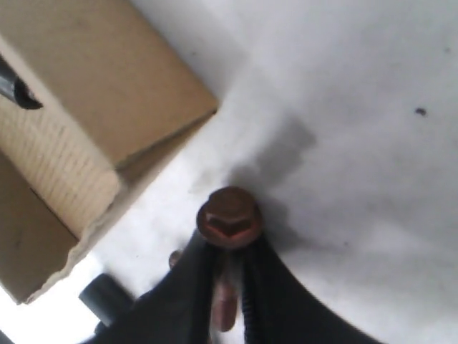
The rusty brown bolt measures 1.9 cm across.
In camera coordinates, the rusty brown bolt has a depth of 10.0 cm.
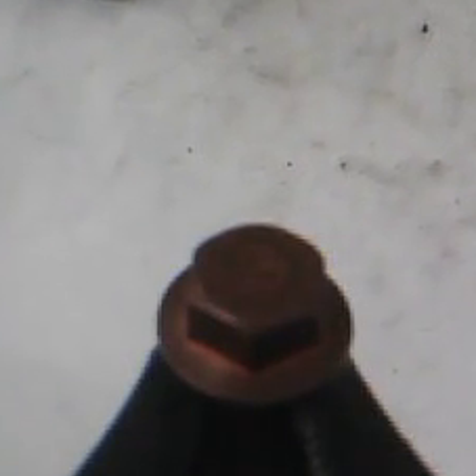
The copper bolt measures 1.9 cm across.
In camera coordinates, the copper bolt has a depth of 10.0 cm.
